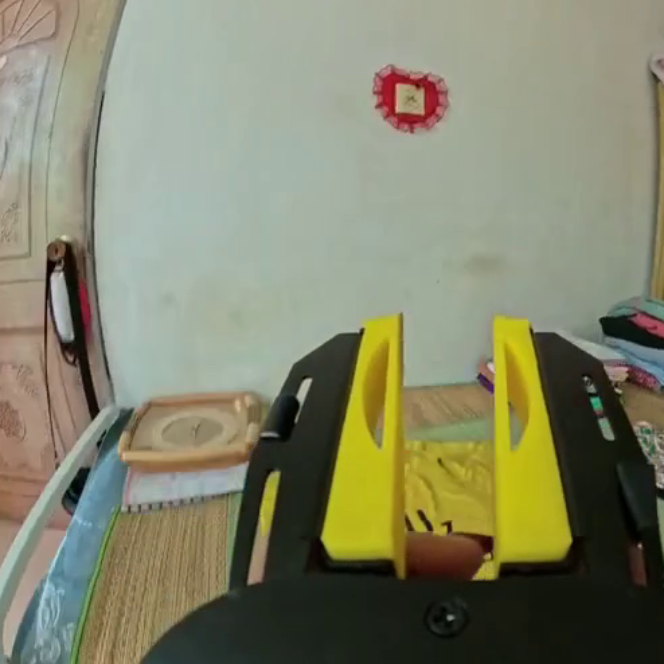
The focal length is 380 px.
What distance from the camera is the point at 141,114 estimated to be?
1326mm

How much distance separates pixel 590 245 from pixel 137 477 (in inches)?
94.95

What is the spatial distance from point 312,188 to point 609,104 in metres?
1.86

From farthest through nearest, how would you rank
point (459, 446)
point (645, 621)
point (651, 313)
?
1. point (651, 313)
2. point (459, 446)
3. point (645, 621)

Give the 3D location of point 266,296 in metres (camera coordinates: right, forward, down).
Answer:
(-0.270, 1.570, -0.143)

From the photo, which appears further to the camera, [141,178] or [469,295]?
[469,295]

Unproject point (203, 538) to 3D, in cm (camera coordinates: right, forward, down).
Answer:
(-36.3, 90.2, 52.0)

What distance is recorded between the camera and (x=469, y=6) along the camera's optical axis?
1371 millimetres

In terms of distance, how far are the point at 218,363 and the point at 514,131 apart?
175.0 centimetres

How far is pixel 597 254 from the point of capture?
181.6 cm

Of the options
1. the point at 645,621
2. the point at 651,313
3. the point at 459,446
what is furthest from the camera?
the point at 651,313

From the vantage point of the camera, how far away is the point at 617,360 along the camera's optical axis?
1246mm

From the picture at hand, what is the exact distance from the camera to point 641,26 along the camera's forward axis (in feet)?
4.82

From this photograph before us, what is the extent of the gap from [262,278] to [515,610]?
1560 mm

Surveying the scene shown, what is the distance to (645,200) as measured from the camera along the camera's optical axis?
5.878ft

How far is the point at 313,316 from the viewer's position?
1618mm

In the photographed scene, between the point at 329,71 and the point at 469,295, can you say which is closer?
the point at 329,71

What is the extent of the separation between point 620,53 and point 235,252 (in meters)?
2.56

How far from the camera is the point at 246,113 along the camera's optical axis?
1.39m

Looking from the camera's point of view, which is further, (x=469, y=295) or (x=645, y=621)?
(x=469, y=295)

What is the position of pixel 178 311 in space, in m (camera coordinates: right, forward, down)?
(-0.632, 1.522, -0.082)

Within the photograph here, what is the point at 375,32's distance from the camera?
1370mm

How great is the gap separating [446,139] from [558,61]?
0.91 m
